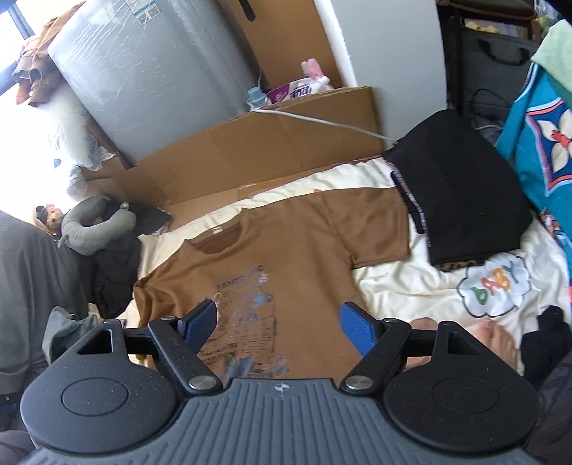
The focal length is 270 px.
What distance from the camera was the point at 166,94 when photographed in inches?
23.39

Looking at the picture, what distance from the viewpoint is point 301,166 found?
2.390 ft

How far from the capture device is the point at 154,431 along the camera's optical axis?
0.037 m

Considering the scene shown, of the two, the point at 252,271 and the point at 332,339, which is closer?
the point at 332,339

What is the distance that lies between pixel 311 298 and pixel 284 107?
1.441 feet

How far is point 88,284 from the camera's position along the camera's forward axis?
660 millimetres

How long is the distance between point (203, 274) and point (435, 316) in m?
0.515

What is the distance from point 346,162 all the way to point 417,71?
324 mm

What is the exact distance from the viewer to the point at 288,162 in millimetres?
721

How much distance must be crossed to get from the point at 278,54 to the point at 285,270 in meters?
0.679

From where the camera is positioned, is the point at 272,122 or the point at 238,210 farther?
the point at 238,210

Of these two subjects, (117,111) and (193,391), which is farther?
(117,111)

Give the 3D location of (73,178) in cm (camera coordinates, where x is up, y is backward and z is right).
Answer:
(22.2, -67.0, -72.1)

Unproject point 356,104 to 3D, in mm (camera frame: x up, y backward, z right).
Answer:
(324, -546, 167)

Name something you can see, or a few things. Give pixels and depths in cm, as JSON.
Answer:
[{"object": "brown T-shirt", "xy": [286, 258], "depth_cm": 57.2}]

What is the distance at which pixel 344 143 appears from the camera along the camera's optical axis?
0.644m

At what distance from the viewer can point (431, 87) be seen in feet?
1.626

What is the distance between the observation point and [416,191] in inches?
17.69
